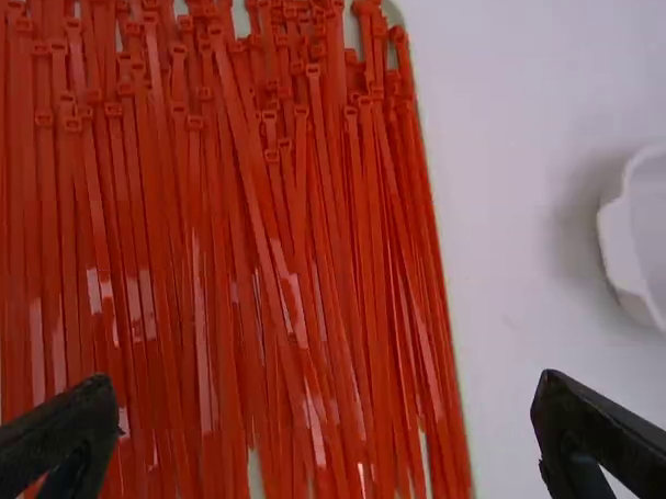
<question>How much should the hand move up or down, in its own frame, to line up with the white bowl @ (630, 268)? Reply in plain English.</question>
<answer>The gripper should go 0.065 m down.</answer>
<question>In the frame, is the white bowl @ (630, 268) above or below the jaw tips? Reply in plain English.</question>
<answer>In the frame, the white bowl @ (630, 268) is above the jaw tips.</answer>
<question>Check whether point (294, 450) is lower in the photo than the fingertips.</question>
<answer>Yes.</answer>
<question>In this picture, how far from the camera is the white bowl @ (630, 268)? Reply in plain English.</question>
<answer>Somewhere near 0.275 m.</answer>
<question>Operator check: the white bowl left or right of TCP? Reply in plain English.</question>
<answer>I'd say right.</answer>
